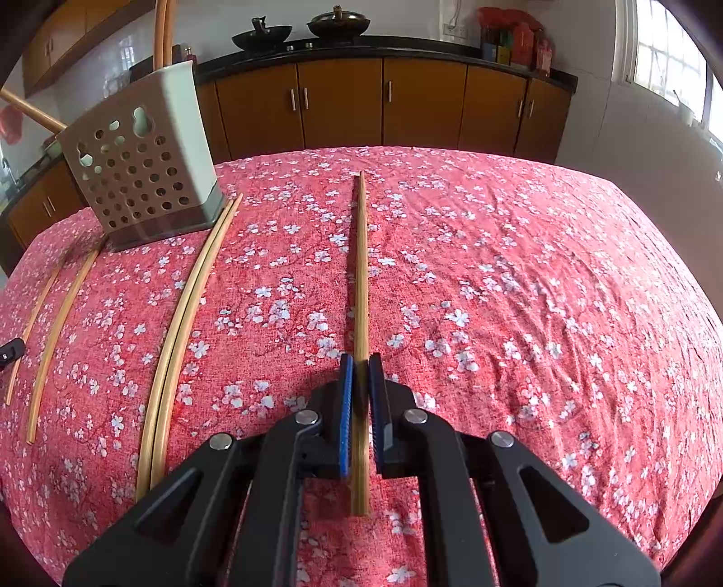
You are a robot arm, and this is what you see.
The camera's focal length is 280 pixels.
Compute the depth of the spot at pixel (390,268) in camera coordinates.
17.6 cm.
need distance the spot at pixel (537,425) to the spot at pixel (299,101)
approx 136.4 cm
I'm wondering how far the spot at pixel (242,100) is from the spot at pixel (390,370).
Roughly 135.8 cm.
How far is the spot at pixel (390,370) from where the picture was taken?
Approximately 13.1 cm.
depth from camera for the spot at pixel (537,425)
About 10.4 cm from the camera.
